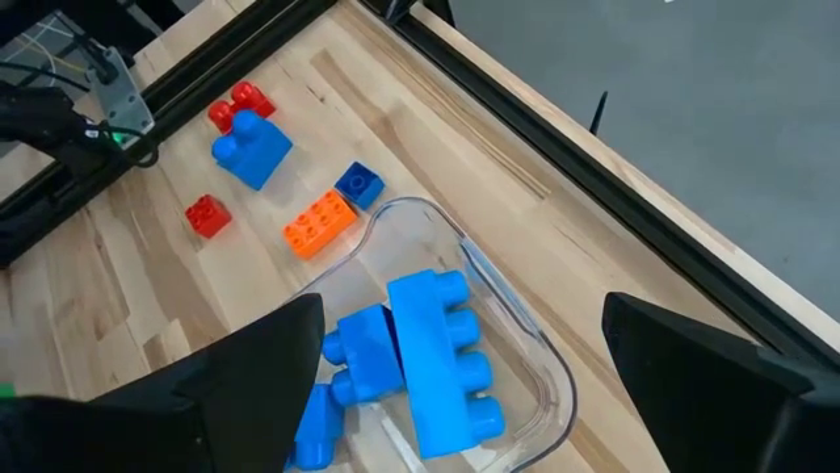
Grasp planning: width of the orange block at (328, 217)? Tell me briefly. Probably around 0.036 m.
What length does the orange block at (328, 217) have? Tell me briefly. Probably 0.064 m.
Determine the physical width of the red block at (208, 216). Tell me briefly. roughly 0.036 m
In this image, is the small blue block at (360, 184) narrower than 0.08 m? (yes/no) Yes
how far away is the small blue block at (360, 184) from the camera in this shot
Tell me briefly. The depth is 0.398 m.
